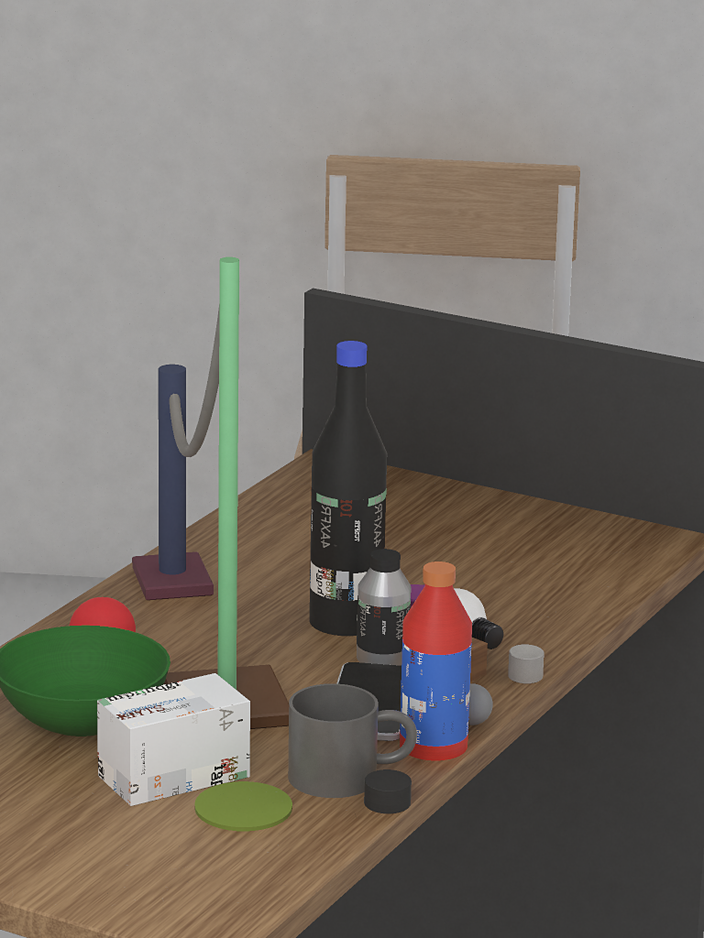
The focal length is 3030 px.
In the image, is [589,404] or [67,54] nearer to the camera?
[589,404]

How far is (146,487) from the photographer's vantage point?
17.819ft

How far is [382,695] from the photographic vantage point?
295.1 centimetres

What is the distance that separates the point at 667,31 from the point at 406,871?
73.29 inches

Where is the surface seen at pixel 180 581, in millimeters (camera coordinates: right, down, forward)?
(-180, 118, 3182)

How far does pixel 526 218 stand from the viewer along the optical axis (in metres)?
5.027

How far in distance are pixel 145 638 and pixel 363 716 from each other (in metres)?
0.289

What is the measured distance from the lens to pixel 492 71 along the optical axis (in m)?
5.098

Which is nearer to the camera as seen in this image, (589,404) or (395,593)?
(395,593)

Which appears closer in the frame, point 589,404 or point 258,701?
point 258,701

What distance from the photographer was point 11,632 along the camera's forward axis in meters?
5.274

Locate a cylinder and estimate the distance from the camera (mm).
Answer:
(525,663), 2993 mm

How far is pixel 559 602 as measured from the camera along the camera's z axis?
10.459 ft

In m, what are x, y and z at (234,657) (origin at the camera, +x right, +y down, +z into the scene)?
(-0.113, 0.181, 2.916)

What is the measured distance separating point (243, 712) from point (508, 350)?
2.576 feet

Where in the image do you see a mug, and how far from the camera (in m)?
[338, 739], 2.747 m

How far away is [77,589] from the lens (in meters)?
5.452

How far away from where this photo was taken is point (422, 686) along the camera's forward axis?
281.7 cm

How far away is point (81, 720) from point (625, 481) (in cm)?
83.0
